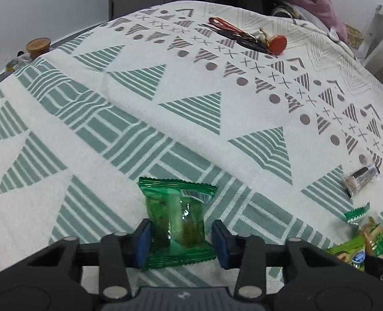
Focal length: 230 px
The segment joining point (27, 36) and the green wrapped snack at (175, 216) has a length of 51.9 inches.
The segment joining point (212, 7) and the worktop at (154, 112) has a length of 14.8 inches.
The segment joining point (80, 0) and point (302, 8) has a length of 47.1 inches.
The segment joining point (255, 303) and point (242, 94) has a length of 9.7 inches.
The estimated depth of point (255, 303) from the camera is 2.1 inches.
